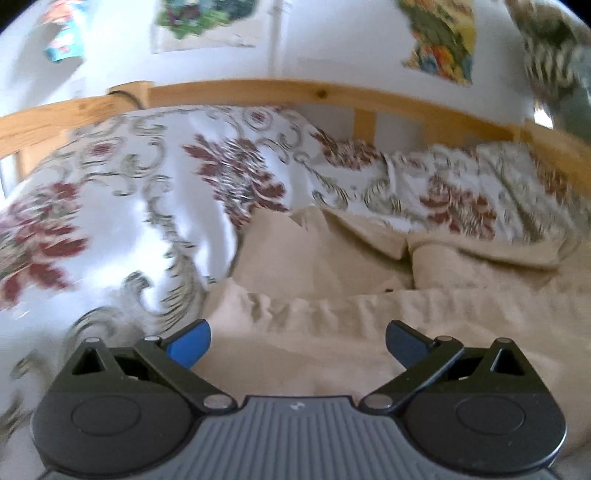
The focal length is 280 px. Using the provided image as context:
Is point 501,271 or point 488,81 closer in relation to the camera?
point 501,271

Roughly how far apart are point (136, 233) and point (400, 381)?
0.751 feet

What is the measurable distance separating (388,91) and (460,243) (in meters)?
0.464

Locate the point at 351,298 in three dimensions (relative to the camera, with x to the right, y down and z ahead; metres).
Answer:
(0.043, 0.035, 0.223)

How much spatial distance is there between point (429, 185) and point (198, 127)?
15.59 inches

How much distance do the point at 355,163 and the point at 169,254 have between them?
413 millimetres

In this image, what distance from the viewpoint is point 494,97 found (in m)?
0.570

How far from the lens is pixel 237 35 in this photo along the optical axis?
18.18 inches

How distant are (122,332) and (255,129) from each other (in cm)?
39.5

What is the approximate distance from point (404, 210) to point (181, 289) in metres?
0.333

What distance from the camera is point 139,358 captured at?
7.8 cm

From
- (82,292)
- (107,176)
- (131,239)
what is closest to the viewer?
(82,292)

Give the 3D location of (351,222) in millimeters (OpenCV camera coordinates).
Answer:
(60, -39, 309)

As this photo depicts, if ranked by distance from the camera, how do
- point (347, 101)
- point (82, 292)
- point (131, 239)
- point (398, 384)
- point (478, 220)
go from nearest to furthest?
point (398, 384) < point (82, 292) < point (131, 239) < point (478, 220) < point (347, 101)

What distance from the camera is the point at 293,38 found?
0.483 meters

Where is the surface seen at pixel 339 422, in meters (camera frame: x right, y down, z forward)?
(0.009, 0.037, 0.052)

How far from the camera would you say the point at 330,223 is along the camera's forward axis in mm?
314

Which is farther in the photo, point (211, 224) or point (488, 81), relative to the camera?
point (488, 81)

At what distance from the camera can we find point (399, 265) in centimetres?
28.4

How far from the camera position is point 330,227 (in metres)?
0.315

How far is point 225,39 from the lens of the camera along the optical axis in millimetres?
463

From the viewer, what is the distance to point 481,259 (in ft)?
0.800
